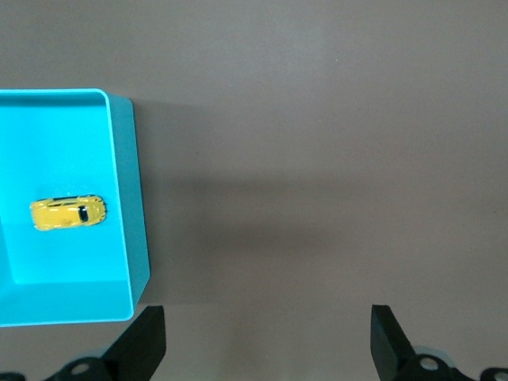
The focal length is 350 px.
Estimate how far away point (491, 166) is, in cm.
58.7
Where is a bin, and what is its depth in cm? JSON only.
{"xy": [126, 193], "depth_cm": 47.9}
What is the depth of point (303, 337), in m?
0.64
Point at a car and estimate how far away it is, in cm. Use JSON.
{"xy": [68, 213], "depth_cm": 51.4}
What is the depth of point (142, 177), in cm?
55.4
